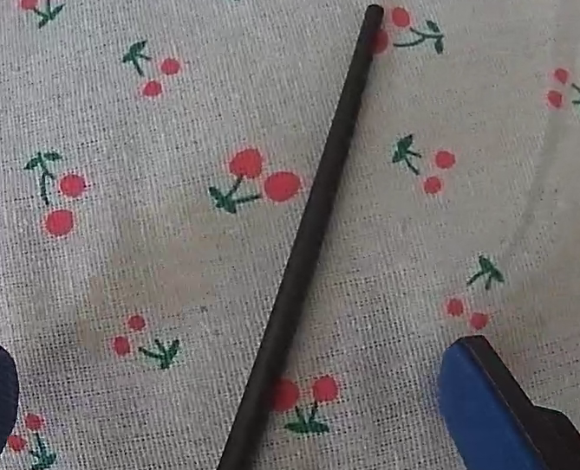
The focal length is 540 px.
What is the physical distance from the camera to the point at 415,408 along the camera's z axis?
0.122 meters

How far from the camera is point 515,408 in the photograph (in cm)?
9.4

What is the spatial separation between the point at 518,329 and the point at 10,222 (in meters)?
0.108

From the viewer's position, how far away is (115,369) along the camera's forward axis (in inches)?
4.85

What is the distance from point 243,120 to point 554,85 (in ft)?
0.230

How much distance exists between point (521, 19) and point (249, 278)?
0.279 ft

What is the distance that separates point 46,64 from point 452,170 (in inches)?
3.62

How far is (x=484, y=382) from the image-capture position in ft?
0.336

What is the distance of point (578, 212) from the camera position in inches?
5.07

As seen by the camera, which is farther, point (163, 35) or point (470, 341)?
point (163, 35)

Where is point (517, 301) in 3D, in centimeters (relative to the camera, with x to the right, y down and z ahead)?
(4.7, 1.4, 12.6)

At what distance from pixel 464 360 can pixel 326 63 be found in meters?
0.068

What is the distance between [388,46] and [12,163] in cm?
8.6

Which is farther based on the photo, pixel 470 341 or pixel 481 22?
pixel 481 22

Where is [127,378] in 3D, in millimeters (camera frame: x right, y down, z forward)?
(-32, 29, 123)

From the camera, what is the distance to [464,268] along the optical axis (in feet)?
0.417

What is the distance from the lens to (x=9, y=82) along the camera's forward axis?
13.3 cm

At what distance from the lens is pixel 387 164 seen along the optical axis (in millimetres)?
131

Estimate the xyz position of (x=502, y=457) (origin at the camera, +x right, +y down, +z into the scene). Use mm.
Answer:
(33, 35, 93)

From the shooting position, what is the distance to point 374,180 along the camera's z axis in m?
0.130
